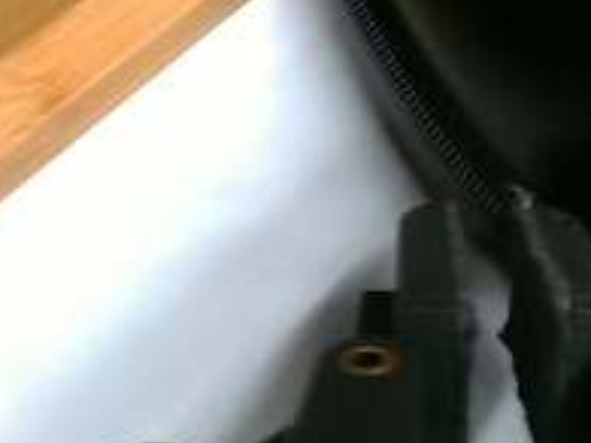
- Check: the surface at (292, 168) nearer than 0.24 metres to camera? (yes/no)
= Yes.
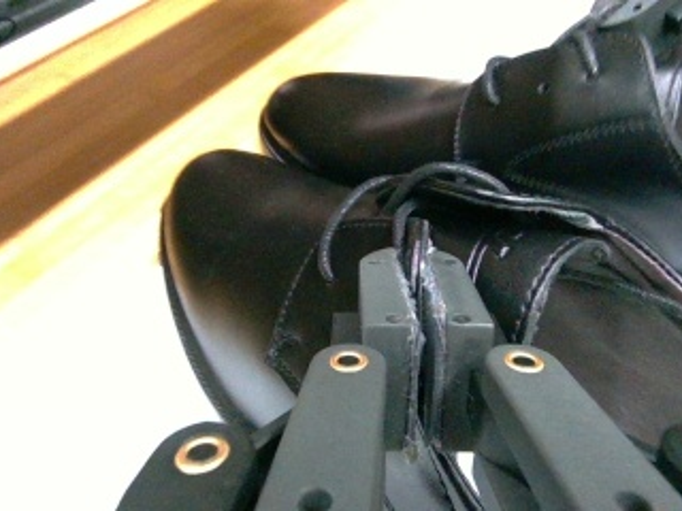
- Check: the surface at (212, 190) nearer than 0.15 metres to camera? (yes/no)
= No.
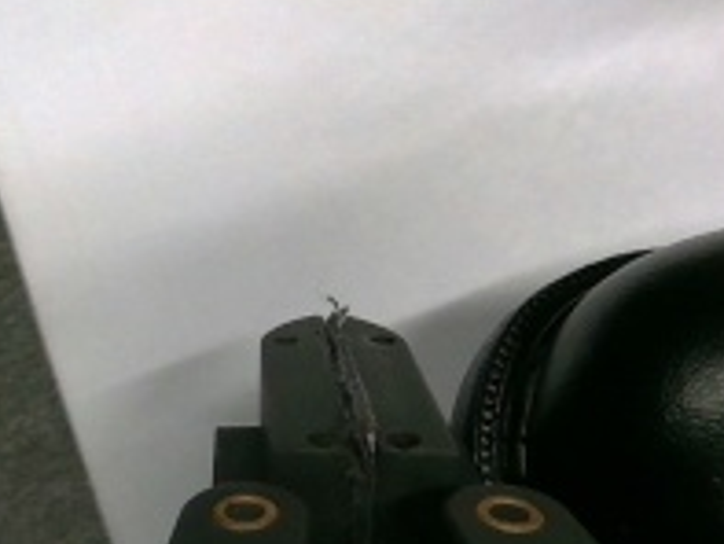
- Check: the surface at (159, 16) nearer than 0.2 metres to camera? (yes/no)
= Yes.
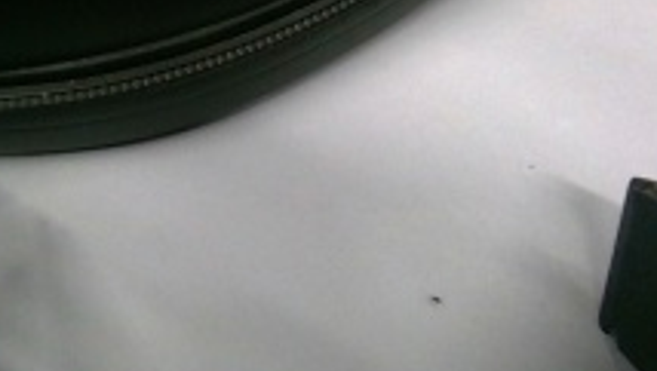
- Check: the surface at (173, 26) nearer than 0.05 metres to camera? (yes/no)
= No.
